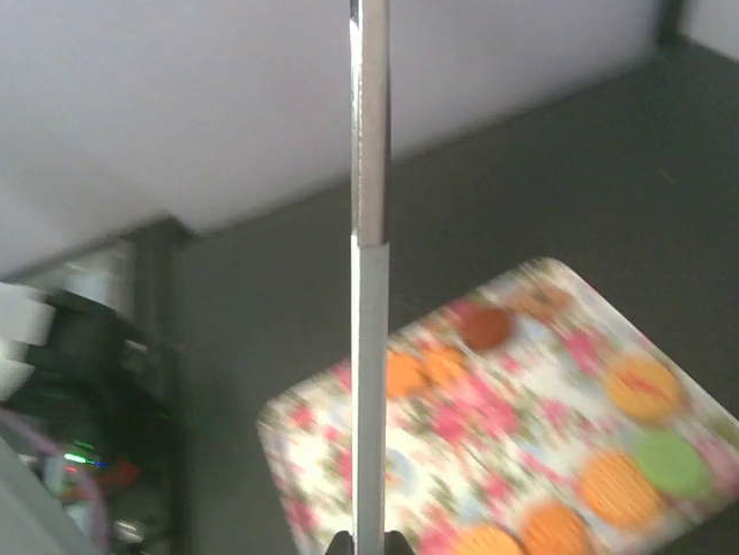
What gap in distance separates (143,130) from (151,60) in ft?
0.27

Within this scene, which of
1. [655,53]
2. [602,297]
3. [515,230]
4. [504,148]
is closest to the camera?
[602,297]

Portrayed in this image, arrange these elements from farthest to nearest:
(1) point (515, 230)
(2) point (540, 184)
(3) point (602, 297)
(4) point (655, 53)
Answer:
(4) point (655, 53), (2) point (540, 184), (1) point (515, 230), (3) point (602, 297)

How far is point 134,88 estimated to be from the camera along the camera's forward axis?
0.54 m

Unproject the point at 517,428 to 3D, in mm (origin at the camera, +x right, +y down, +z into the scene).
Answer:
(110, 111, 371)

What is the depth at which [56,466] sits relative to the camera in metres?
0.41

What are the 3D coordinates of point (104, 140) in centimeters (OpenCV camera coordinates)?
(-30.6, -15.8, 57.0)

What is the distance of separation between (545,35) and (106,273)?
24.89 inches

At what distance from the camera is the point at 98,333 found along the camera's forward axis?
35.6 centimetres

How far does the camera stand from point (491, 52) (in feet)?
2.12

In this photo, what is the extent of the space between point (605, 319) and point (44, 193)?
62.4cm

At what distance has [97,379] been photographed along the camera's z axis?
33.8 cm

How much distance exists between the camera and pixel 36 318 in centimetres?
33.1

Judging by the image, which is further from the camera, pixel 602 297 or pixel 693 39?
pixel 693 39

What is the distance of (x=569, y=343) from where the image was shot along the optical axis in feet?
1.33

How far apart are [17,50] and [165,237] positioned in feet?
0.79

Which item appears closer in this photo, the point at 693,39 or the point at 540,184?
the point at 540,184

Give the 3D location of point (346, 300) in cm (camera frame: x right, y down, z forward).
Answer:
(-2.2, 2.2, 49.3)

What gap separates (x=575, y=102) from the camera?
61.7cm

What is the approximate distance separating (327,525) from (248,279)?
27.4 cm

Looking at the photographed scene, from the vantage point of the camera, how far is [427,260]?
0.50 metres

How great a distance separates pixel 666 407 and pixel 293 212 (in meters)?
0.43

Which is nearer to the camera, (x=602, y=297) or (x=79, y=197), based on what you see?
(x=602, y=297)
